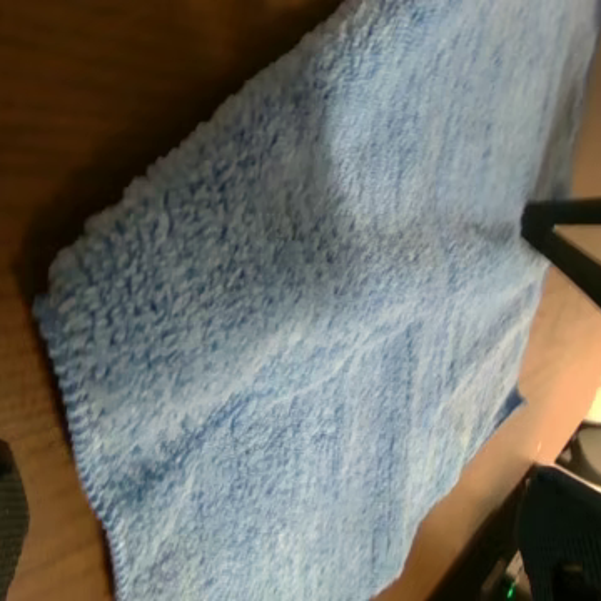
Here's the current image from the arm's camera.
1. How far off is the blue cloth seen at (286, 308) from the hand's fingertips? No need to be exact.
approx. 0.05 metres
